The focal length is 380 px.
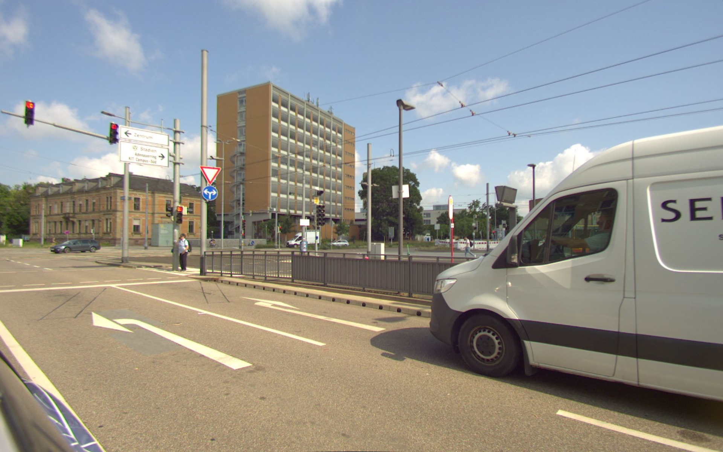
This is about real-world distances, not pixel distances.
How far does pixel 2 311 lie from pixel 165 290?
399 centimetres

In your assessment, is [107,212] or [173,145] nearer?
[173,145]

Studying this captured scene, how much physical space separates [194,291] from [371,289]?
528cm

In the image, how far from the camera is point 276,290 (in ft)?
36.2

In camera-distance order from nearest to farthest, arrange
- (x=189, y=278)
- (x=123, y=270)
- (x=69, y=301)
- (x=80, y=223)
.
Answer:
1. (x=69, y=301)
2. (x=189, y=278)
3. (x=123, y=270)
4. (x=80, y=223)

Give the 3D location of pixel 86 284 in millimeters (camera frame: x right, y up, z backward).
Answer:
(-8661, -1880, -12077)

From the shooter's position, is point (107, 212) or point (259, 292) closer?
point (259, 292)

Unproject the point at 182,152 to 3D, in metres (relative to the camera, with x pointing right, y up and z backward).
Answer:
(-7.35, 2.97, -15.96)

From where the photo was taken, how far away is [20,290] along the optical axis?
1068cm

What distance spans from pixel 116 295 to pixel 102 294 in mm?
416

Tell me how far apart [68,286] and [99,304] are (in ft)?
14.8

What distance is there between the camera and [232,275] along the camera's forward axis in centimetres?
1663

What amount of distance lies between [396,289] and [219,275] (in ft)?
32.6

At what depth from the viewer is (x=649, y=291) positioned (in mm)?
3336

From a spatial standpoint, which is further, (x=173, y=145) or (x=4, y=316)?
(x=173, y=145)

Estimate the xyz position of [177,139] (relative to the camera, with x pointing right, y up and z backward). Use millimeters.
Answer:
(-7540, 3497, -15929)

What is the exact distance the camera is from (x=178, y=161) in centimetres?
1589

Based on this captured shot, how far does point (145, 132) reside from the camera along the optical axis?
1498 centimetres

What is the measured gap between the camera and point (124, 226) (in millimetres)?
69909

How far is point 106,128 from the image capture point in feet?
46.2

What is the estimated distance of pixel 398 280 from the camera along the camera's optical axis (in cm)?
889

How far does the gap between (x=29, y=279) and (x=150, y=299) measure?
7859 mm

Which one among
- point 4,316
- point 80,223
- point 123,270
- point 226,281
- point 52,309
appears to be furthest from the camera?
point 80,223
